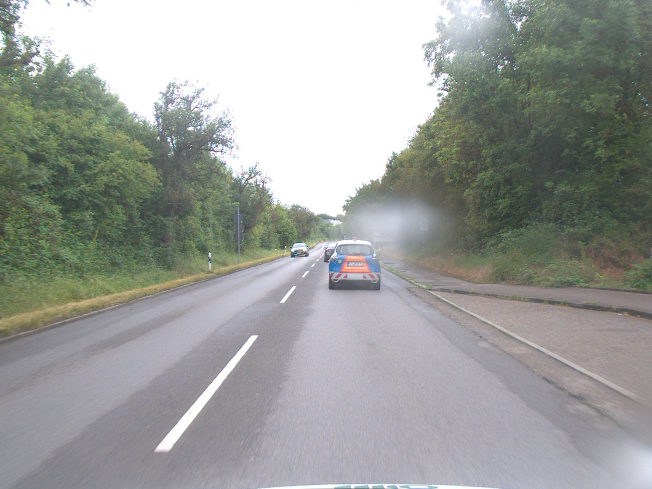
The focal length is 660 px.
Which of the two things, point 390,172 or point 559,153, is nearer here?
point 559,153

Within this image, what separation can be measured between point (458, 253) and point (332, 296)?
686 inches

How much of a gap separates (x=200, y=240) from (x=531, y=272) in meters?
30.7

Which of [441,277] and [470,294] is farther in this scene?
[441,277]

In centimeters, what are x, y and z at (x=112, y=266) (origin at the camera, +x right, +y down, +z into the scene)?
(-867, 87, 2713)

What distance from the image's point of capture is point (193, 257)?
43.8 metres

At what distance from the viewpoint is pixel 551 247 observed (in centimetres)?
2133

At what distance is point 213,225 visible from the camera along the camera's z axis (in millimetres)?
54223

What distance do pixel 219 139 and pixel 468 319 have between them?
2238cm

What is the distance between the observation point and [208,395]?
22.1ft

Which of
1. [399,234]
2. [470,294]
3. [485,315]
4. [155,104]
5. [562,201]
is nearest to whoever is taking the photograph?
[485,315]

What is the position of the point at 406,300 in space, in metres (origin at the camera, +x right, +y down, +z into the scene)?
(2.21, 1.46, 17.95)

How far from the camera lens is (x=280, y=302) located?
54.7 feet

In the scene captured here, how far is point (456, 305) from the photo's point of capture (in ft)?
53.6

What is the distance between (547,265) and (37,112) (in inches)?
803

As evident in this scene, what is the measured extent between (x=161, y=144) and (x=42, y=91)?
27.2 ft

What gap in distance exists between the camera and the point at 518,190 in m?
25.0

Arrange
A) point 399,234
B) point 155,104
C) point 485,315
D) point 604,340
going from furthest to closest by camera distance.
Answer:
point 399,234, point 155,104, point 485,315, point 604,340

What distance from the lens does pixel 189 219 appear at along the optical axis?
4174 centimetres

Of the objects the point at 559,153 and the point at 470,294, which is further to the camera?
the point at 559,153

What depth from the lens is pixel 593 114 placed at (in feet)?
72.6

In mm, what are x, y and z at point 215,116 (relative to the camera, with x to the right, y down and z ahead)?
(-5724, -6341, 34385)

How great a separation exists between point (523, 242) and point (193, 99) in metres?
19.4
